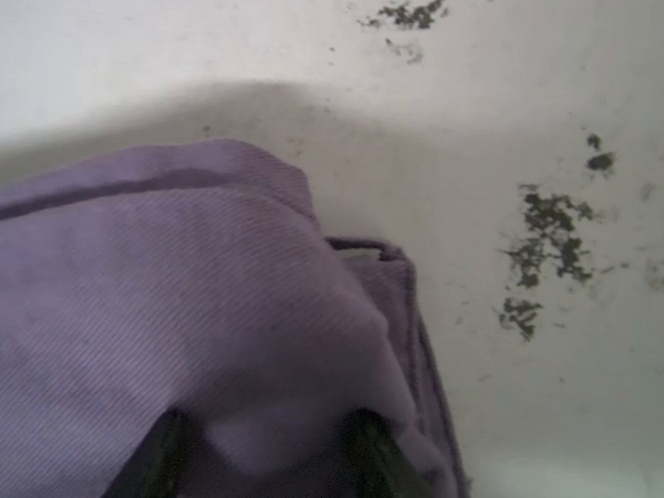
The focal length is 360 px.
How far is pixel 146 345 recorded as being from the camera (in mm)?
87

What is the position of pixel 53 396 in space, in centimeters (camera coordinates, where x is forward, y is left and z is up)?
(8.8, 7.5, -3.7)

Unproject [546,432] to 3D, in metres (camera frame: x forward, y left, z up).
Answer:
(0.130, -0.064, -0.052)

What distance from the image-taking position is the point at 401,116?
0.14 m

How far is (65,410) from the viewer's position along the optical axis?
8.9 cm

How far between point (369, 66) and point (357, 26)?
0.052 ft

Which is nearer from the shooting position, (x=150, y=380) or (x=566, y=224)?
(x=150, y=380)

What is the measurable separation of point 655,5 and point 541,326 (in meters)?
0.11

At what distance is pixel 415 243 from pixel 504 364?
45 millimetres

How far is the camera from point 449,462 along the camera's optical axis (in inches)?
4.94

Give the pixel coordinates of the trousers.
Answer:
[90,295]

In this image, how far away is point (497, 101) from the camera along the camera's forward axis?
0.14 metres

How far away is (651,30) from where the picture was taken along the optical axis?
13.9 cm

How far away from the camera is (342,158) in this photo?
13.4cm

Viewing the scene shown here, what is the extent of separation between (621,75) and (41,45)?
0.733ft

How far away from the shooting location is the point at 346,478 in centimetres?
10.1

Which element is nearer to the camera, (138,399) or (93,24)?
(138,399)
